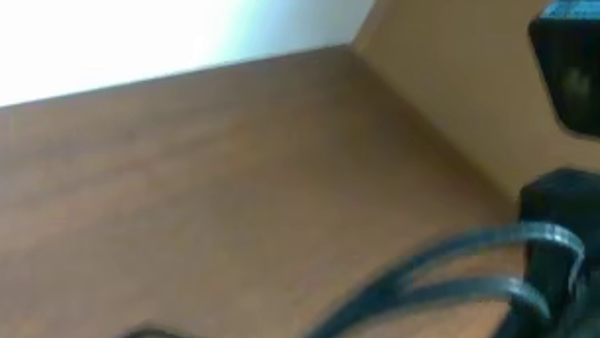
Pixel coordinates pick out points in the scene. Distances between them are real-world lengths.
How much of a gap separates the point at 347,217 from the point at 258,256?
0.141 meters

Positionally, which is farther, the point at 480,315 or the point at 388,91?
the point at 388,91

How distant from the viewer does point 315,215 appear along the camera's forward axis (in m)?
0.713

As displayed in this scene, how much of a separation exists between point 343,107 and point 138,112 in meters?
0.295

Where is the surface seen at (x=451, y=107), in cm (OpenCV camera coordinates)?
(23.2, -9.5, 96.8)

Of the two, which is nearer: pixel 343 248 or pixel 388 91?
pixel 343 248

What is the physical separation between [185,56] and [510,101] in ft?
1.477

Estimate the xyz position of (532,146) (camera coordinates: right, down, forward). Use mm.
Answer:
(338, -35, 899)

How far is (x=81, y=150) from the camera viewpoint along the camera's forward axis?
0.646m

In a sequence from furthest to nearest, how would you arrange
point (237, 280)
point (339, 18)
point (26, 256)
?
point (339, 18)
point (237, 280)
point (26, 256)

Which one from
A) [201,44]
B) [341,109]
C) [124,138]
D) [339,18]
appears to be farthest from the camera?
[339,18]

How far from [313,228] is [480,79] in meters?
0.394

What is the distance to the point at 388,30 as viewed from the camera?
1.007 meters

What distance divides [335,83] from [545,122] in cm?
30.7

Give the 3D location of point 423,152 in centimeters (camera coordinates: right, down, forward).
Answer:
(17.9, -2.4, 91.2)

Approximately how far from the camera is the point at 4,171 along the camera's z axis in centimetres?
59.2

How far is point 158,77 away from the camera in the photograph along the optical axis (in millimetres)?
775

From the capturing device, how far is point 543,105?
0.875 m

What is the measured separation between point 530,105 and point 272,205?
42.5 centimetres

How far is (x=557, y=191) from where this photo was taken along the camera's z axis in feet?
0.629

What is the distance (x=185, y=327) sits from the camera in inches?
21.45

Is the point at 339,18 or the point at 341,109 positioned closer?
the point at 341,109

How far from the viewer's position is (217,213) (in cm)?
65.5
